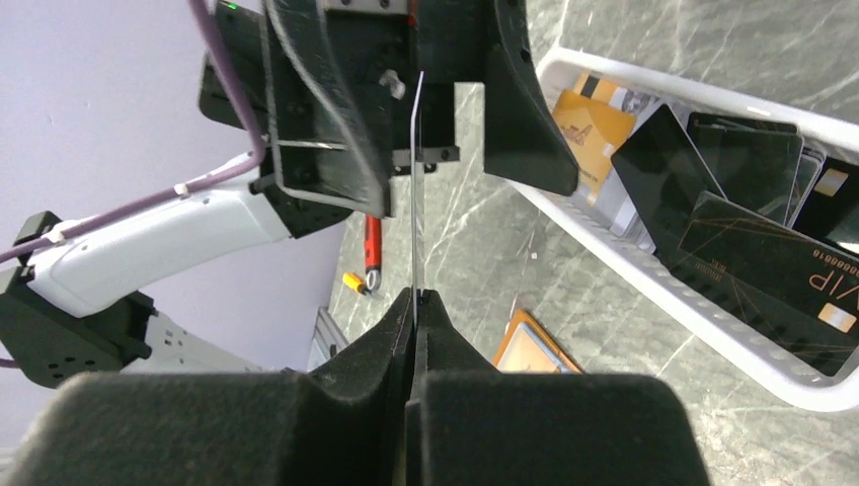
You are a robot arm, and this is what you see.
Q1. find the forward offset of the orange-gold card near (595, 126) from the fingertips along the gripper's pointing direction
(Unit: m) Number only.
A1. 0.185

Q2. Estimate the distance between the fingertips and the white basket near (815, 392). (Unit: m) Number only.
A2. 0.163

Q3. For the orange-gold card near (595, 126), what's the left/right correction for the gripper in m? Number only. Use signs: + is right.
A3. 0.119

